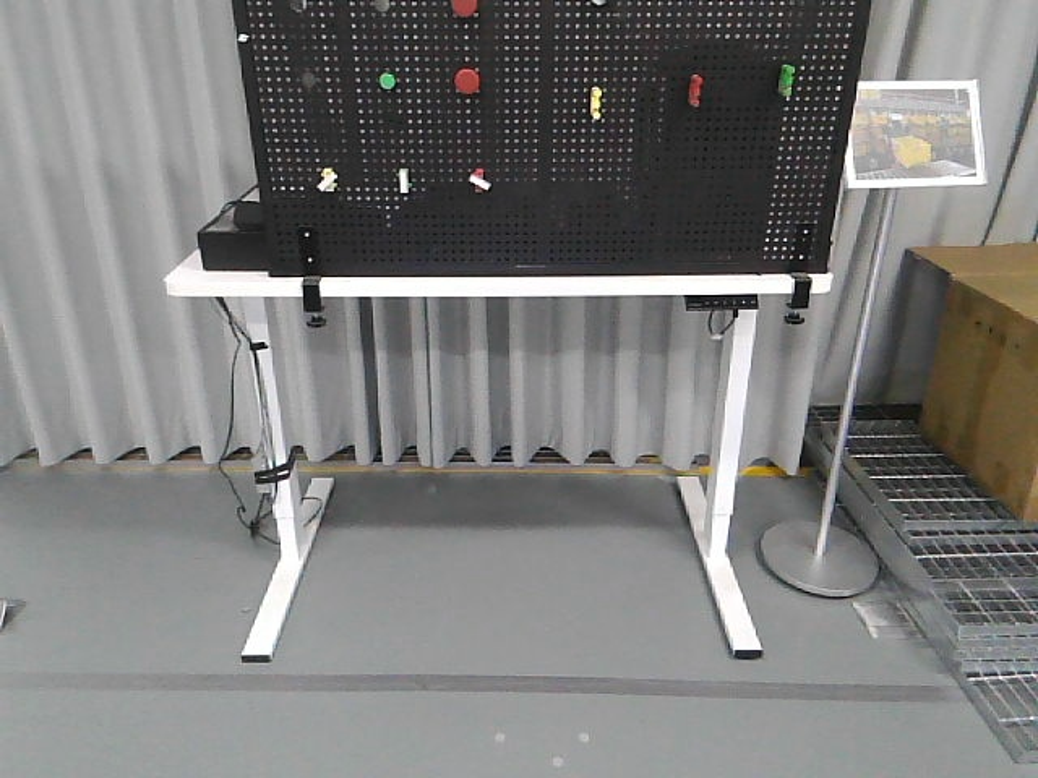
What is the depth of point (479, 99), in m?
1.300
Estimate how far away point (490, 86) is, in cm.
130.4
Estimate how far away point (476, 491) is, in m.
2.325
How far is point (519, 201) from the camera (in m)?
1.389
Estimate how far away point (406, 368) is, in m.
2.314
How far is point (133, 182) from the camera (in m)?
2.133
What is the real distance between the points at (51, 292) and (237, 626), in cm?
115.1
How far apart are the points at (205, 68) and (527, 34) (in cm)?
108.4
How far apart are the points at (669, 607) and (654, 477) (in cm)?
55.9
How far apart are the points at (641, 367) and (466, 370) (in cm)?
50.3
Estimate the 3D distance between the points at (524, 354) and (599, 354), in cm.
22.0
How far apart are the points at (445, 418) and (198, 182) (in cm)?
93.3
